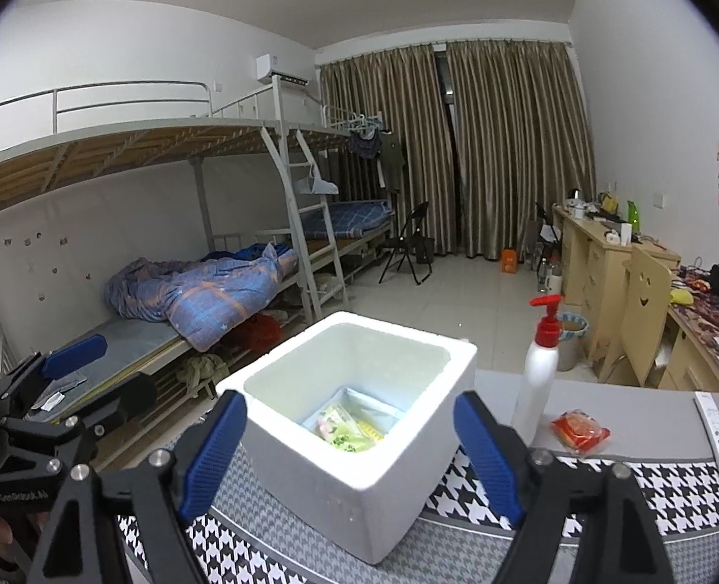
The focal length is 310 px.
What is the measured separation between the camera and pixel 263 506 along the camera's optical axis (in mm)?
281

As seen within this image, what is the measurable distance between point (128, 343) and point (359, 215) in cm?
275.3

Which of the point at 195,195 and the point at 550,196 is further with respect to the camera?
the point at 550,196

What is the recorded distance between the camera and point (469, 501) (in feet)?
0.878

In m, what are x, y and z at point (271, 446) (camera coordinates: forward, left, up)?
(0.205, 0.065, -0.115)

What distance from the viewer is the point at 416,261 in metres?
3.560

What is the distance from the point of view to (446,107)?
10.645 ft

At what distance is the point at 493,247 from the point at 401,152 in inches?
62.45

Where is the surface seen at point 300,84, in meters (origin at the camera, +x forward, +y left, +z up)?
(3.320, 0.725, 2.686)

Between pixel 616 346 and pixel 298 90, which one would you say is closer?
pixel 616 346

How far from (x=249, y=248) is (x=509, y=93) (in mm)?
3235

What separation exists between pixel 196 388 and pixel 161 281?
658 mm

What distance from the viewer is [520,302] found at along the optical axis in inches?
94.73

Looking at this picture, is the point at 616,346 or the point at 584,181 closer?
the point at 616,346

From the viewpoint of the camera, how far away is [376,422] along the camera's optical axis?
334 millimetres

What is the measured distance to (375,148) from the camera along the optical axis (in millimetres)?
2834

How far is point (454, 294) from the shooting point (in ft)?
8.794
